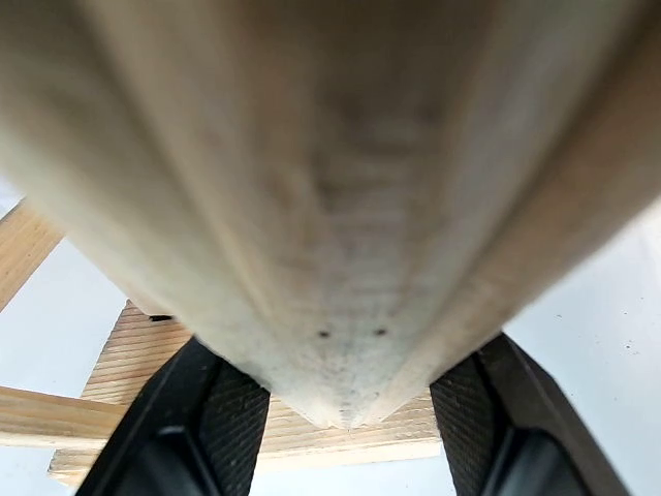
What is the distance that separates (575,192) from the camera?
0.038m

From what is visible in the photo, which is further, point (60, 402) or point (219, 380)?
point (60, 402)

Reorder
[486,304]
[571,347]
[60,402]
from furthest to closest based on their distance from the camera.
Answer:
[571,347] > [60,402] > [486,304]

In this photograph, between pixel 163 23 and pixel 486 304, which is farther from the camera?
pixel 486 304

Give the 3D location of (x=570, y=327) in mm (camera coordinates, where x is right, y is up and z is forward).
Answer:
(153, -39, 210)

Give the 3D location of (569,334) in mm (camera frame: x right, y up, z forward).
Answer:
(150, -44, 207)

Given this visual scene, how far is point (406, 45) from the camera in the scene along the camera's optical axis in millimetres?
28

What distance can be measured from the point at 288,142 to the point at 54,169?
0.090 feet

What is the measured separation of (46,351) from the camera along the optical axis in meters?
0.251

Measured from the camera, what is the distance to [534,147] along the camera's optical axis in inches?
1.33

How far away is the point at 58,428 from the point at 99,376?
62 mm

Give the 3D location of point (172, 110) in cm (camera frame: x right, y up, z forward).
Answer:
(-1.7, 1.6, 3.1)

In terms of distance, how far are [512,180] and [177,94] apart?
3.7cm

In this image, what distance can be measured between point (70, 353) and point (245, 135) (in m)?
0.308

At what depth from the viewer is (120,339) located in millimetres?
178

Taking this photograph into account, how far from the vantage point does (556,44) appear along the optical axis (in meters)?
0.028

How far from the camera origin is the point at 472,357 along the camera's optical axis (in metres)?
0.063

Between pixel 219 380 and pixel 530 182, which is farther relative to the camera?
pixel 219 380

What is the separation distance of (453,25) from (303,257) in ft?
0.093

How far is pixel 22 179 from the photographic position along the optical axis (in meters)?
0.037

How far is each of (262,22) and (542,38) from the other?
0.025m

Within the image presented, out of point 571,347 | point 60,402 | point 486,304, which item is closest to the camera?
point 486,304

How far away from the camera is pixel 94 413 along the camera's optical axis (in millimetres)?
112
